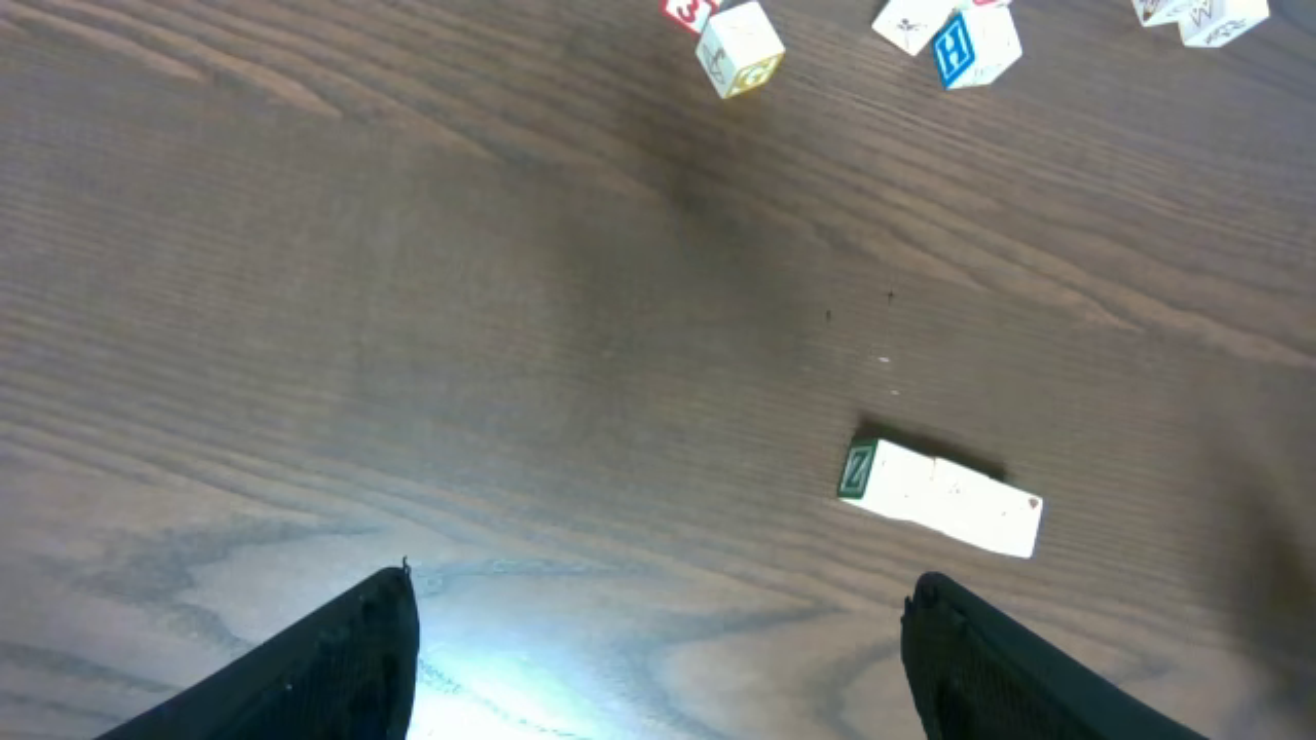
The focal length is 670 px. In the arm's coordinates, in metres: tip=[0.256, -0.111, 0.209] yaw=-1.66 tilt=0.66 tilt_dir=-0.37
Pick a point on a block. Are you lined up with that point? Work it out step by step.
Block: at (975, 44)
Where the gripper would land if it went straight down: (556, 524)
Offset right in the image ≈ 0.209 m
Offset up in the image ≈ 0.251 m
Image right, in the arm's axes = (cos(yaw), sin(yaw)) = (cos(-1.66), sin(-1.66)) = (-0.089, -0.996)
Image up, in the arm's axes = (-sin(yaw), cos(yaw)) = (0.996, -0.089)
Move = offset right × image right + offset up × image up = 0.209 × (-0.089, -0.996) + 0.251 × (0.996, -0.089) = (0.231, -0.231) m
Goal = tip + move = (0.256, -0.111) + (0.231, -0.231) = (0.487, -0.342) m
Length of the move = √(0.231² + (-0.231)²) = 0.327 m
Lined up (within 0.02 m)? 0.327 ≥ 0.02, so no
